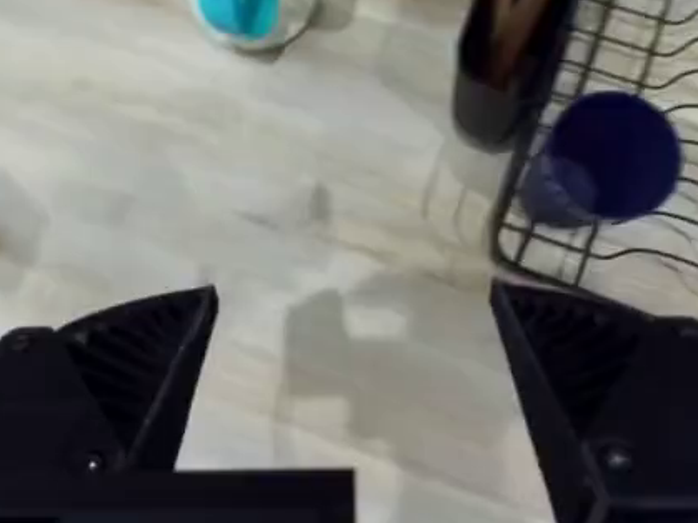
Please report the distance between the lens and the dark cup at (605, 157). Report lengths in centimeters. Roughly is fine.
Depth: 42 cm.
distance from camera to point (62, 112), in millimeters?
That's 474 mm.
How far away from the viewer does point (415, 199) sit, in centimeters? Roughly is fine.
Point (415, 199) sits about 47 cm away.
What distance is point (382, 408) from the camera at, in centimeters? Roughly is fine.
The depth is 45 cm.
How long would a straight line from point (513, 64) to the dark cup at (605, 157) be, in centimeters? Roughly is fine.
Around 10 cm.
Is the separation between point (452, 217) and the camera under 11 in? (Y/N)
N
